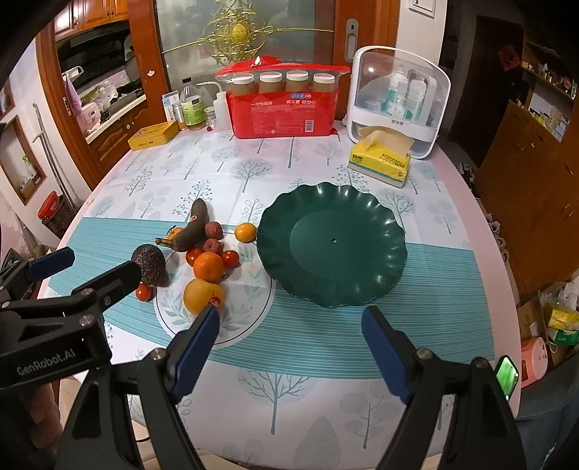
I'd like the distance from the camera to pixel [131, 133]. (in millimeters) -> roughly 1230 millimeters
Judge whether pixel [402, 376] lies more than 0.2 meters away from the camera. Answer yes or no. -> no
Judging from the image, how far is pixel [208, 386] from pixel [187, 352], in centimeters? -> roughly 21.8 centimeters
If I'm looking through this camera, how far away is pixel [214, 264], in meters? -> roughly 0.299 meters
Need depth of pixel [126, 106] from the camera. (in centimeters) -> roughly 110.0 centimeters
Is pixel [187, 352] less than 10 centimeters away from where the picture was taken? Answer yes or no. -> yes
